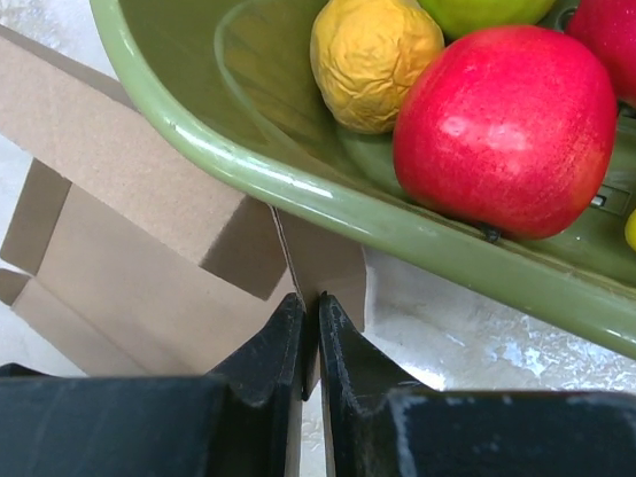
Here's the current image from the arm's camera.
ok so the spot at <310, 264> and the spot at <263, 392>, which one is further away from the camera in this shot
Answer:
spot at <310, 264>
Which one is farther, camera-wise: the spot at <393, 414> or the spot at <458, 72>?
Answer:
spot at <458, 72>
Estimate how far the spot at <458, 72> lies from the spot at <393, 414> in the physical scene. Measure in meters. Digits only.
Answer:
0.139
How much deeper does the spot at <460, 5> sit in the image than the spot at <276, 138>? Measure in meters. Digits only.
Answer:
0.036
